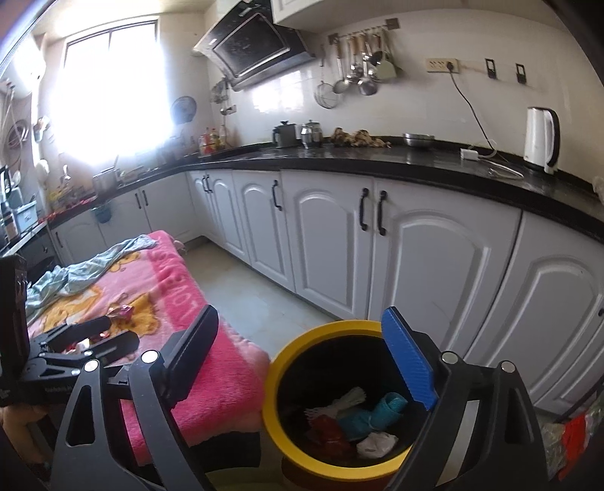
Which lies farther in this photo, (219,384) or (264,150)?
(264,150)

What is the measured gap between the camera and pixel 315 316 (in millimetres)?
1098

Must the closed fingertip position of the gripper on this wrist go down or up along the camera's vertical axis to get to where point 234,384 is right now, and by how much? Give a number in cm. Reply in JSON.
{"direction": "down", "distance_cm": 13.6}

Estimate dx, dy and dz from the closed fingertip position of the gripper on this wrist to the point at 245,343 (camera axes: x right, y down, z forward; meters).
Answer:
(-0.084, 0.108, 0.194)

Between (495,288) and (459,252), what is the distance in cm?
14.0

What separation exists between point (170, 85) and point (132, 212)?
4.656ft

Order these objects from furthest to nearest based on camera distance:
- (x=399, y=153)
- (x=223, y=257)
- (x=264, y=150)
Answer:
(x=223, y=257) > (x=264, y=150) > (x=399, y=153)

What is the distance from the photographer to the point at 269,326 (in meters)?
1.080

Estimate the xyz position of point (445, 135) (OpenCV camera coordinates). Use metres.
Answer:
(0.640, -0.497, 0.785)

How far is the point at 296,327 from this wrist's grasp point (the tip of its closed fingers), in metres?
0.989

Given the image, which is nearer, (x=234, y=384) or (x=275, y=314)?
(x=234, y=384)

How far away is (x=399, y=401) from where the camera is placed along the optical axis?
1.060 feet

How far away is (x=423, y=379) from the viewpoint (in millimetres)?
70

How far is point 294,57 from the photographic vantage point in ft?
3.414

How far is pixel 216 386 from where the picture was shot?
24.6cm

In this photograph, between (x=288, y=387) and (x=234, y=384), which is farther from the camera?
(x=288, y=387)

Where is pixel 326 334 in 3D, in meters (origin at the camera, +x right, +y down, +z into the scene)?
(0.046, 0.147, 0.377)

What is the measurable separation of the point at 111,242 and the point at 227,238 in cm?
96.6

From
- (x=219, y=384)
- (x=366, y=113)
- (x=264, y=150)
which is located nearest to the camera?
(x=219, y=384)

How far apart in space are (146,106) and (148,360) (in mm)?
2558

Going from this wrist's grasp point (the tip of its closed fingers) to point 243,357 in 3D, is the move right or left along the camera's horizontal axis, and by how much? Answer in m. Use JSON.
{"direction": "left", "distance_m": 0.079}

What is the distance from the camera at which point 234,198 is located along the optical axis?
121.7 centimetres

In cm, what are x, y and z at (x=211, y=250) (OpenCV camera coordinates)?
(-75.0, 1.4, 187.0)

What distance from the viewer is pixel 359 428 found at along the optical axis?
13.50 inches

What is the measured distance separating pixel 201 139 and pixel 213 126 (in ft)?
1.193

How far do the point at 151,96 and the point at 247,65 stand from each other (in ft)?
3.770

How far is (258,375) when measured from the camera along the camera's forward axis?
0.887 ft
